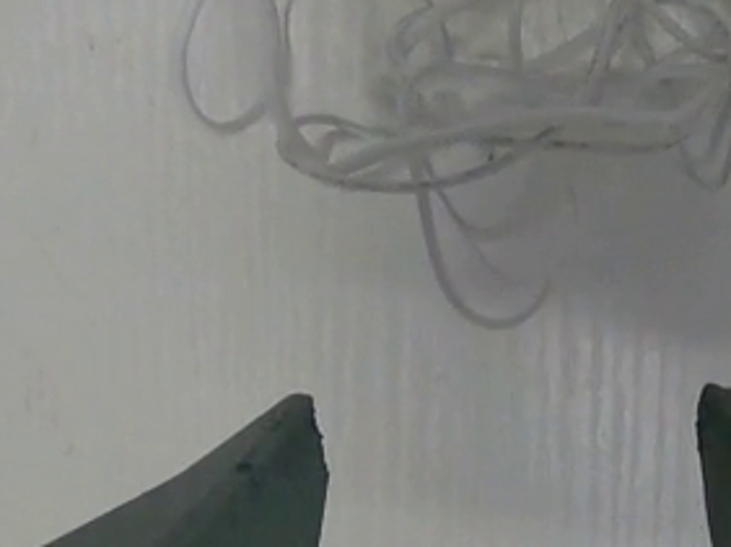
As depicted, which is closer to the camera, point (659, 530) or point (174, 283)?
point (659, 530)

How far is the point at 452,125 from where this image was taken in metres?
0.193

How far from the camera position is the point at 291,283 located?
21.4 cm

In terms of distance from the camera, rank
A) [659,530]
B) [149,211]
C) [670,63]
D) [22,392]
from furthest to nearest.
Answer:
[22,392]
[149,211]
[659,530]
[670,63]

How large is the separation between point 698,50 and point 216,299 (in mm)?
111

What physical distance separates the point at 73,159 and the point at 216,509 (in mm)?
138

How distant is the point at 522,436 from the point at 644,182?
5.8cm

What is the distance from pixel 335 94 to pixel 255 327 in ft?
0.174

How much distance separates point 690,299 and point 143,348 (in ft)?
0.389

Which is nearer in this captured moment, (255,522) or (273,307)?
(255,522)

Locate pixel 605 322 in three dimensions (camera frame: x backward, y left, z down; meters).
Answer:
(-0.193, -0.047, 0.010)

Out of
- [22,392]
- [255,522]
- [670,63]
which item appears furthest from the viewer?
[22,392]

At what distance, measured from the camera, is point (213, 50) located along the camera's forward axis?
206mm

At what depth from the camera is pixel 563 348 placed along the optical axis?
0.647ft

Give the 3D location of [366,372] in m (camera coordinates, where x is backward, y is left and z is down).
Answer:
(-0.213, -0.001, 0.021)

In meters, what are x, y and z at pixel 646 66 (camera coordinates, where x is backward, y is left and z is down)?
(-0.178, -0.051, -0.037)

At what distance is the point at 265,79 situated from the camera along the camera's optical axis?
20.4cm

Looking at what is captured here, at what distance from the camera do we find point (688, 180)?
0.180 meters

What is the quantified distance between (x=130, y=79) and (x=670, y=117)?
4.26 inches

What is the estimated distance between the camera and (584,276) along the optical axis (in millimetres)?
192

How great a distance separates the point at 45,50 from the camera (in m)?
0.219

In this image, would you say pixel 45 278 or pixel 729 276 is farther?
pixel 45 278

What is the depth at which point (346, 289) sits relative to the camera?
0.210 meters
